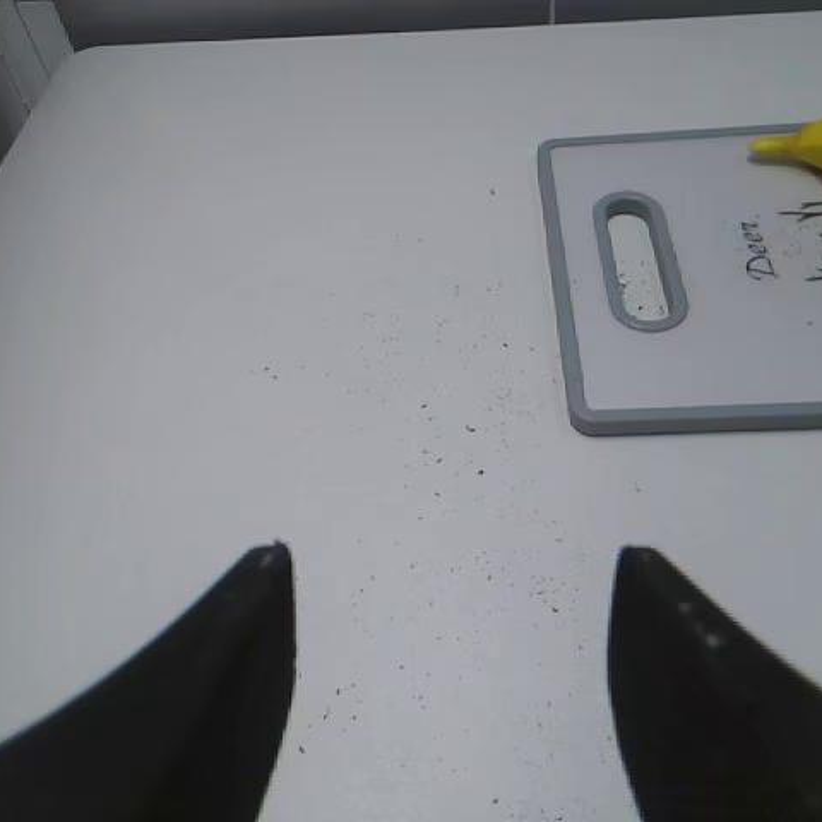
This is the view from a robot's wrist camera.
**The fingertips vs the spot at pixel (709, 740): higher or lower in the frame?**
higher

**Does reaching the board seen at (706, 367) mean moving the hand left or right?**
right

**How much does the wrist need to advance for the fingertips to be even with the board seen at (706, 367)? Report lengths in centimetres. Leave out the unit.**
29.1

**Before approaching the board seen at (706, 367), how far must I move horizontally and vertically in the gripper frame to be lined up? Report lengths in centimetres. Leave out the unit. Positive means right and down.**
[12.9, 6.4]

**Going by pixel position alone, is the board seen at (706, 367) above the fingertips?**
yes

